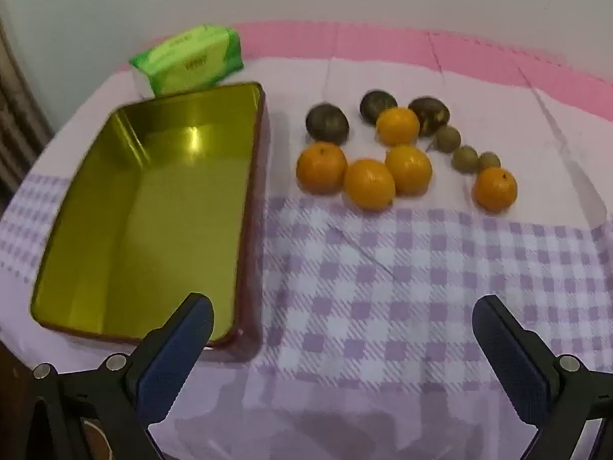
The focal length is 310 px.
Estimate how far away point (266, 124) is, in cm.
28.1
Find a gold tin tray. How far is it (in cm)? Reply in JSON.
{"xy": [160, 217], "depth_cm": 24.9}
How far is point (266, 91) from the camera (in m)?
0.355
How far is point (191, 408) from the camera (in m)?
0.160
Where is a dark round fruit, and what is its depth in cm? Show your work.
Location: (328, 124)
Edges: (306, 118), (349, 127)
Size in pixels = sqrt((349 - 306)^2 + (127 - 118)^2) = 44 px
Physical size: about 4.1 cm
Depth = focal length * physical size / size in pixels = 310 * 4.1 / 44 = 28.9 cm
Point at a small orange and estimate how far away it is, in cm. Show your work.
Location: (322, 163)
Edges: (321, 142), (321, 194)
Size in pixels = 194 - 142 = 52 px
Physical size: about 4.3 cm
Depth = focal length * physical size / size in pixels = 310 * 4.3 / 52 = 25.6 cm
